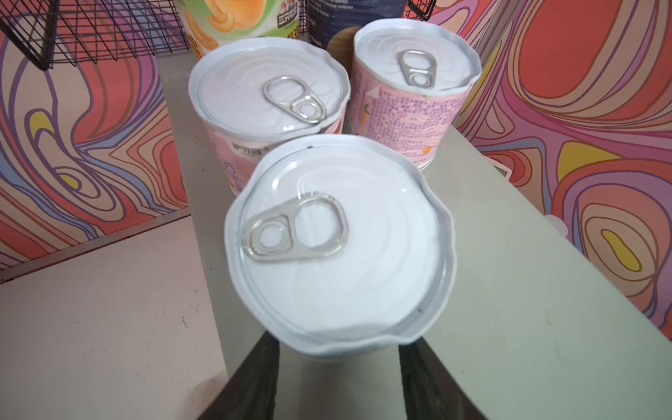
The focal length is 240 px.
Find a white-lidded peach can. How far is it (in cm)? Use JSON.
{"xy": [416, 66], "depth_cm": 13.2}
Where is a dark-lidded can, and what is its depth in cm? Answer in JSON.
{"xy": [334, 18], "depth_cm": 15.2}
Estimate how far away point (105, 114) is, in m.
0.36
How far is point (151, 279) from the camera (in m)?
0.45
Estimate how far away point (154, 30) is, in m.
0.32
